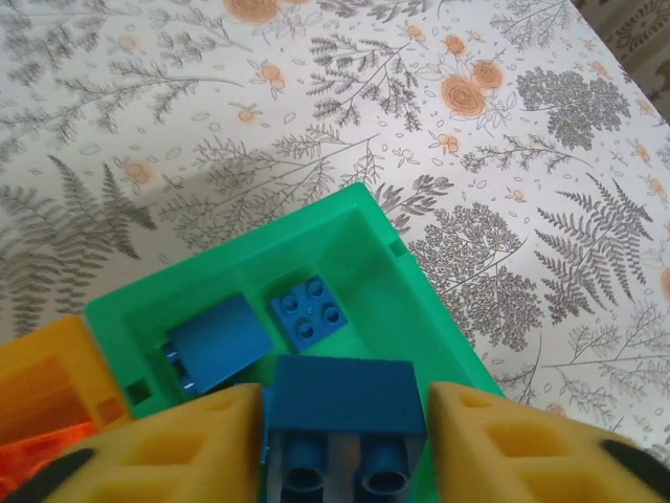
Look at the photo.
Prompt: Give me the range from the camera to the blue lego at (345,397).
(A) 26 cm
(B) 5 cm
(C) 15 cm
(D) 8 cm
Response: (D)

Prompt: Can you tell how far the green container at (420,305) is from the camera?
(A) 8 cm
(B) 36 cm
(C) 17 cm
Response: (C)

Prompt: The point at (162,249) or the point at (549,283), which one's closer?
(A) the point at (549,283)
(B) the point at (162,249)
Response: (B)

Prompt: If I'm looking through this camera, how far away is the point at (91,66)?
(A) 10 cm
(B) 25 cm
(C) 15 cm
(D) 41 cm
Response: (B)

Prompt: From where the camera stands, is the point at (465,231) or the point at (314,431) closer?
(A) the point at (314,431)
(B) the point at (465,231)
Response: (A)

Prompt: At what distance from the camera does the point at (635,376) appear?
(A) 61 cm
(B) 29 cm
(C) 129 cm
Response: (B)

Prompt: Is the point at (617,453) nearer than 20 cm to the camera or not?
(A) Yes
(B) No
Response: (A)

Prompt: how far is the green container at (420,305) from the blue lego at (345,397) in real life
(A) 9 cm
(B) 18 cm
Response: (A)

